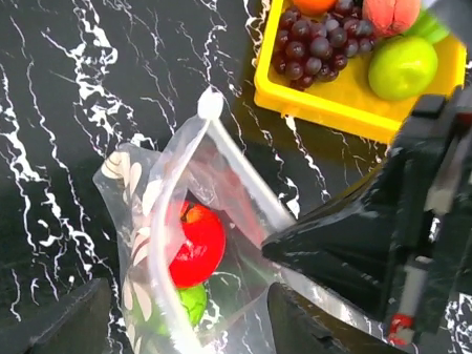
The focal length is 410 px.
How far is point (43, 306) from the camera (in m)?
0.430
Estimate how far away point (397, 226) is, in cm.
16.9
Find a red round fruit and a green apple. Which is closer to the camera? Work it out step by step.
Red round fruit: at (198, 256), depth ≈ 35.2 cm
Green apple: at (404, 66), depth ≈ 47.2 cm
Comparison: 35.2 < 47.2
Closer to the camera: red round fruit
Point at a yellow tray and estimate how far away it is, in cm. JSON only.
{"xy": [364, 120], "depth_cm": 45.3}
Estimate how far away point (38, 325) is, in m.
0.098
